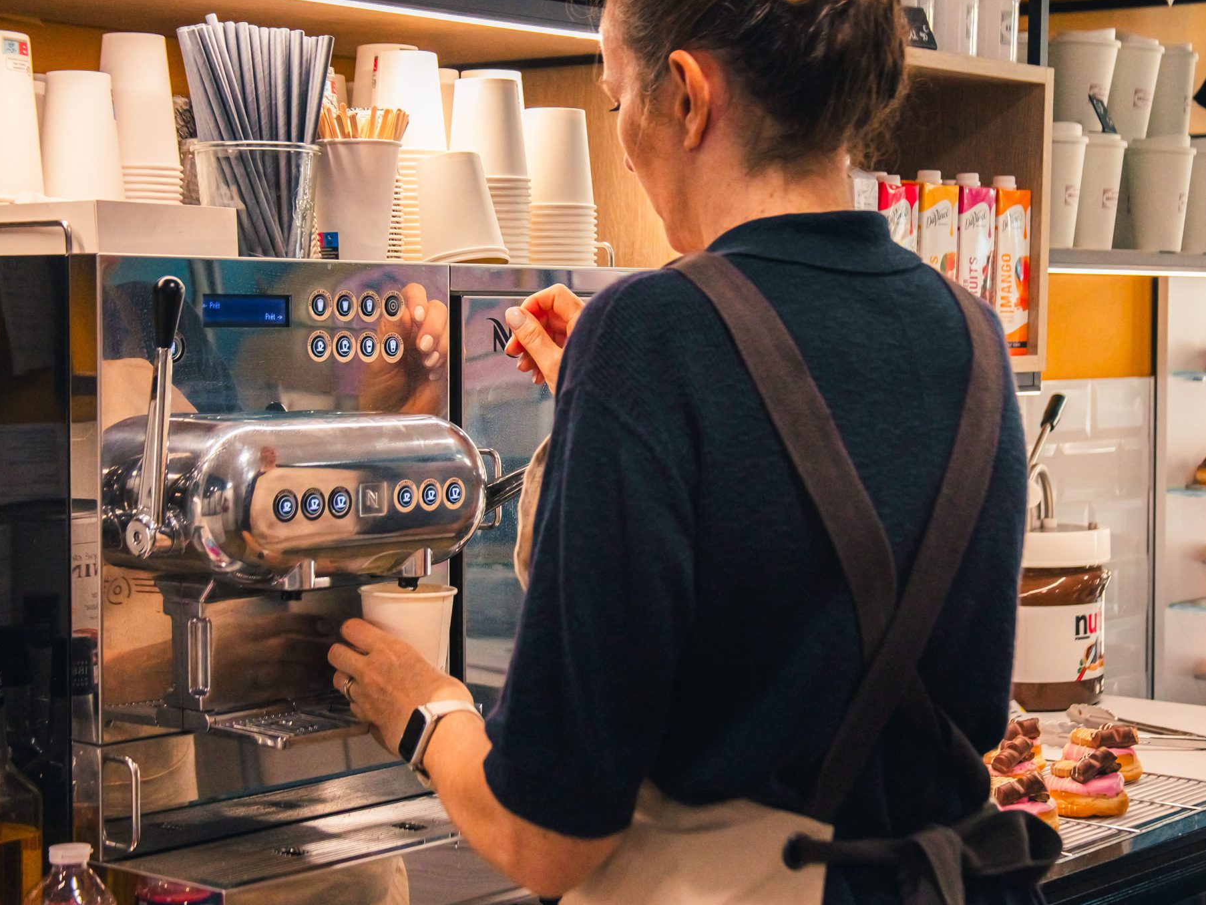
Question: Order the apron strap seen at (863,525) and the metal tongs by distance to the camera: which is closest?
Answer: apron strap

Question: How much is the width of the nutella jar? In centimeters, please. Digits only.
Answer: 12

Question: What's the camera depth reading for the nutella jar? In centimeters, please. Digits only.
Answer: 374

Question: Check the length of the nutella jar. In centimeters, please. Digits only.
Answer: 25

